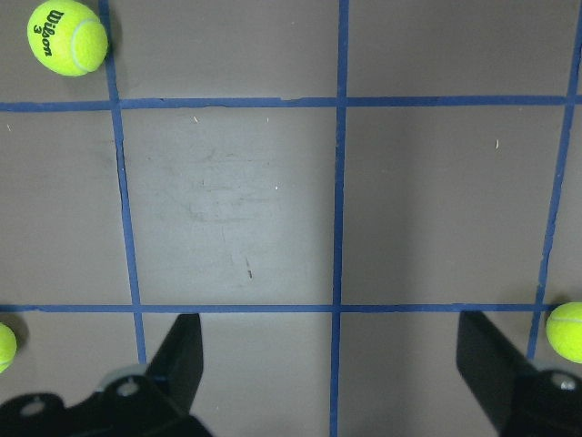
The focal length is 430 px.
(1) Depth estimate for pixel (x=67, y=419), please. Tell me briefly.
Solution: 0.096 meters.
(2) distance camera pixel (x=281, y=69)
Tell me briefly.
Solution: Close to 0.439 meters.
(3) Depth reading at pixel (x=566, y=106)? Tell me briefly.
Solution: I'd estimate 0.446 meters.
